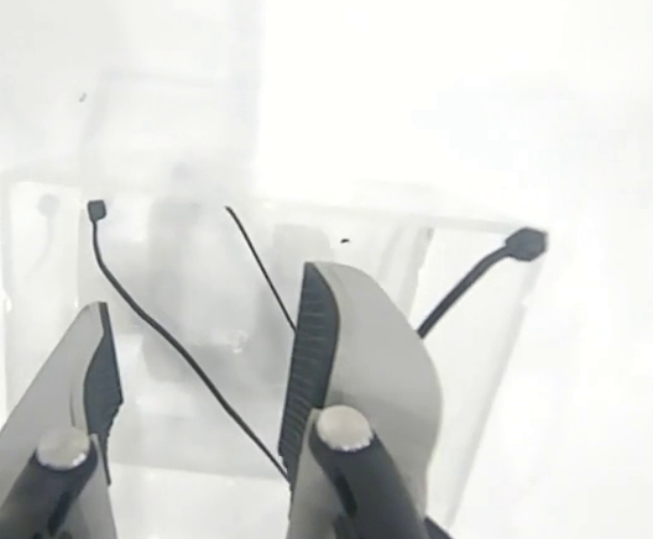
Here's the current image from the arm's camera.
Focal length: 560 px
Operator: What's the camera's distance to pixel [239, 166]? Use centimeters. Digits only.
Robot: 13.2
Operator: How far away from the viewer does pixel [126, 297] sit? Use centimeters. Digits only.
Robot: 13.6
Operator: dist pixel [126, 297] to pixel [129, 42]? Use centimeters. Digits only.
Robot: 6.1
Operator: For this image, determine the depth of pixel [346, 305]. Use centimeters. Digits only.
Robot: 10.1
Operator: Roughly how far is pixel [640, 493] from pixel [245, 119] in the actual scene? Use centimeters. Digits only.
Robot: 15.2
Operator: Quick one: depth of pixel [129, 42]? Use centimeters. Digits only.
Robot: 12.0
